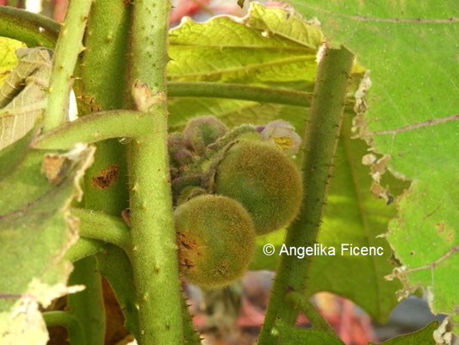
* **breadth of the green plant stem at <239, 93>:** 7 mm
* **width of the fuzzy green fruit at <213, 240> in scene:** 39 mm
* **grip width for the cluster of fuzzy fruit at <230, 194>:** 60 mm
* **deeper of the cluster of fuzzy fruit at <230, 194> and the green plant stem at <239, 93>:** the green plant stem
